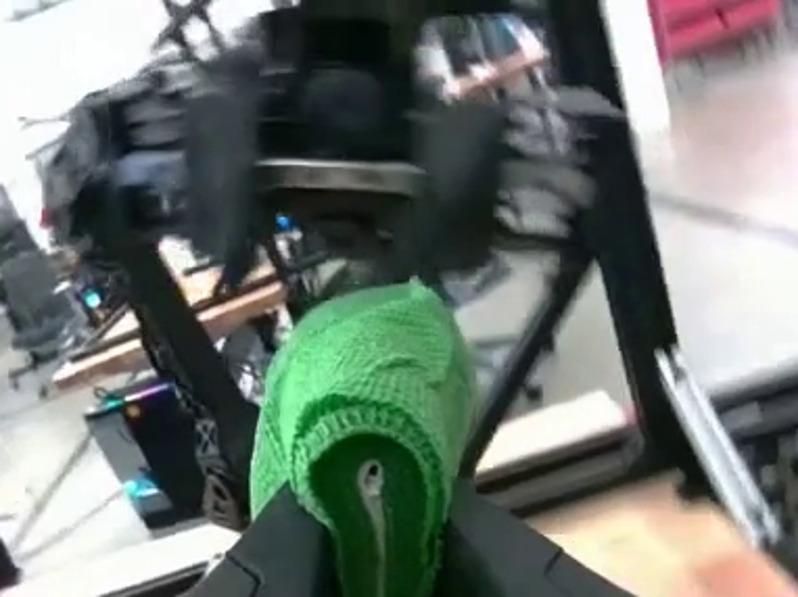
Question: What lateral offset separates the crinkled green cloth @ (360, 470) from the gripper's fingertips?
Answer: 0.004 meters left

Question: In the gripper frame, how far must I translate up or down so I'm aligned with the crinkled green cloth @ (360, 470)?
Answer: 0.016 meters up

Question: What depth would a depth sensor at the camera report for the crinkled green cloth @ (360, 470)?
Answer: 0.085 meters

